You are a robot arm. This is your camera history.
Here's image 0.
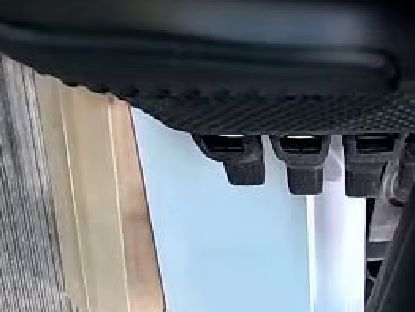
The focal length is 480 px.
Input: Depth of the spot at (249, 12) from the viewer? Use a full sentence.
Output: The spot at (249, 12) lies at roughly 50 mm from the camera.
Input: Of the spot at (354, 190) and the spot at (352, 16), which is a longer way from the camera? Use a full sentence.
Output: Of the spot at (354, 190) and the spot at (352, 16), the camera is farther from the spot at (354, 190).
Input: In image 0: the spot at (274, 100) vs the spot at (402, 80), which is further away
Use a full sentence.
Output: From the camera's viewpoint, the farther of the spot at (274, 100) and the spot at (402, 80) is the spot at (274, 100).
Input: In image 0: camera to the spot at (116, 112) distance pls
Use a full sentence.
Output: The spot at (116, 112) sits 499 mm from the camera.
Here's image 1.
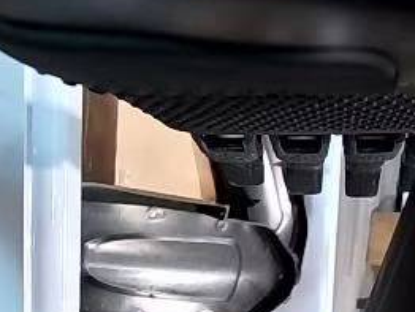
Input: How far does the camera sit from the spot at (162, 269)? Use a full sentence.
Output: Seen from the camera, the spot at (162, 269) lies at a depth of 452 mm.
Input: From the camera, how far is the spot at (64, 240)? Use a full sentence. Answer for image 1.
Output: The camera sees the spot at (64, 240) at a depth of 317 mm.
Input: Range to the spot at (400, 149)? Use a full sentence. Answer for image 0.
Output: The z-distance from the camera to the spot at (400, 149) is 131 mm.
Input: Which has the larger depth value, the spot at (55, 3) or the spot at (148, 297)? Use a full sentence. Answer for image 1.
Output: Out of the spot at (55, 3) and the spot at (148, 297), the one further from the camera is the spot at (148, 297).
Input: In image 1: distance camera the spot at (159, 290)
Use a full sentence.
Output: The camera sees the spot at (159, 290) at a depth of 453 mm.
